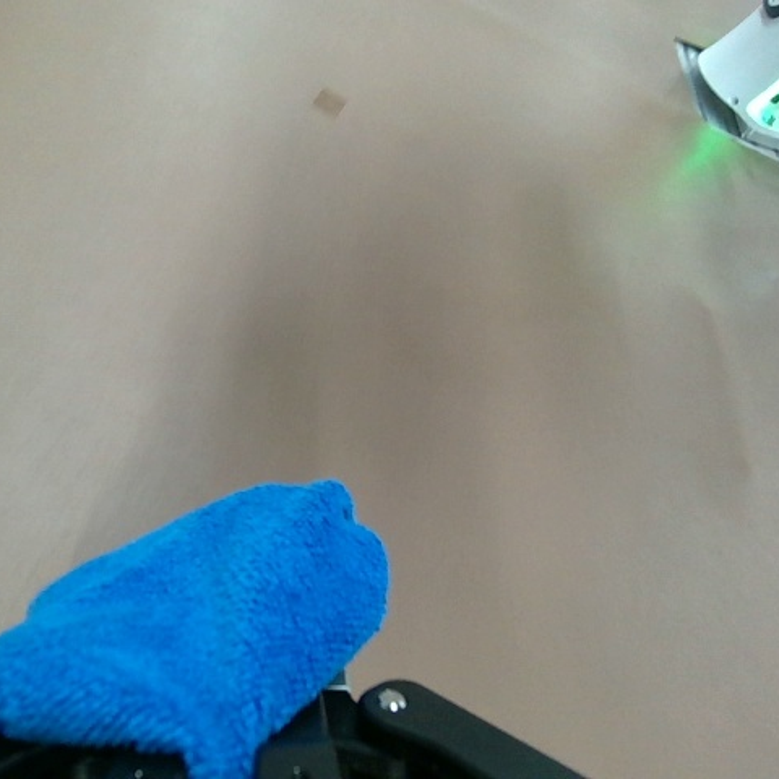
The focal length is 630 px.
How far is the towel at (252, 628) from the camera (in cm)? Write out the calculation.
Actual size ≈ 6.8 cm
Edge pixels: (25, 739), (386, 564)
Size in the image = √((386 − 25)² + (739 − 564)²) = 401 px
Depth = focal length × actual size / size in the image = 630 × 6.8 / 401 = 10.7 cm
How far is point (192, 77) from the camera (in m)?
0.509
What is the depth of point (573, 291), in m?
0.547
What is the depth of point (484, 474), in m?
0.425
